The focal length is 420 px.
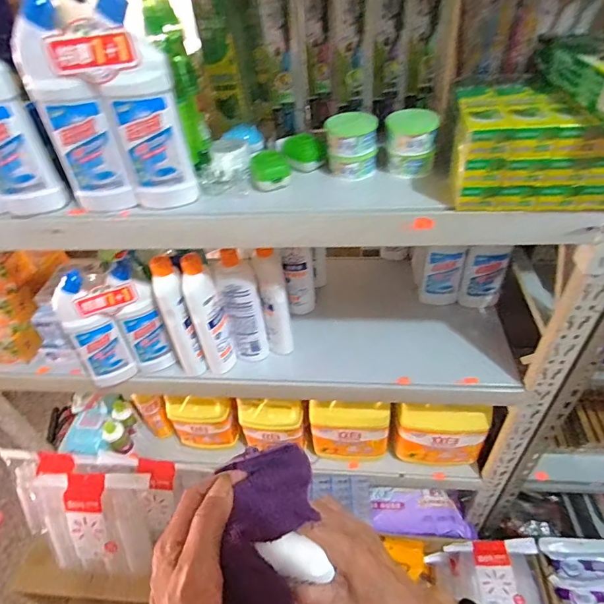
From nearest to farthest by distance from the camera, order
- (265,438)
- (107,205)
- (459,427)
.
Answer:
(107,205) < (459,427) < (265,438)

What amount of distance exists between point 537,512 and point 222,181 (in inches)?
50.47

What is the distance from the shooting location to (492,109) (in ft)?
1.592

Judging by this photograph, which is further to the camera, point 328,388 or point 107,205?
point 328,388

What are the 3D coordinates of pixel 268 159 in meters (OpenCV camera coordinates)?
(-0.048, -0.199, 0.593)

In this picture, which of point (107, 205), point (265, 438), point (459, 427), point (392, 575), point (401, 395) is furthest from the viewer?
point (265, 438)

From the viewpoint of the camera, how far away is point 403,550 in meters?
1.109

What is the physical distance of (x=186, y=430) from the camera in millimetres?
1043

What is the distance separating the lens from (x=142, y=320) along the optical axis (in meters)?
0.776

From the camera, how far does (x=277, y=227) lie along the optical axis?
0.587 metres

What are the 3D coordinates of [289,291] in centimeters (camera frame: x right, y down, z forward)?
(-2.7, -2.1, 87.5)

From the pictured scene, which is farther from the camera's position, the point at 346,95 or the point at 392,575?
the point at 346,95

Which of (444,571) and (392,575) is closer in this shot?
(392,575)

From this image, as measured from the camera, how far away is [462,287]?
2.897 feet

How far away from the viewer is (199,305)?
27.95 inches

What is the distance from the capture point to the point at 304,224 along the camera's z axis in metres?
0.584

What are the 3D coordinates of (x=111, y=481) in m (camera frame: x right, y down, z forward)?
(-0.467, 0.441, 1.040)

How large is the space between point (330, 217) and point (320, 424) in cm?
55.5

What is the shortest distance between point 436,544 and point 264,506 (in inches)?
39.94

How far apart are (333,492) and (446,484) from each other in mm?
289

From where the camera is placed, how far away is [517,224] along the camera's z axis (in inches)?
20.61

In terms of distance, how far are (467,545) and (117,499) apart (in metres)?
0.909

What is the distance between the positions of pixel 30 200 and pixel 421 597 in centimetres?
66.9
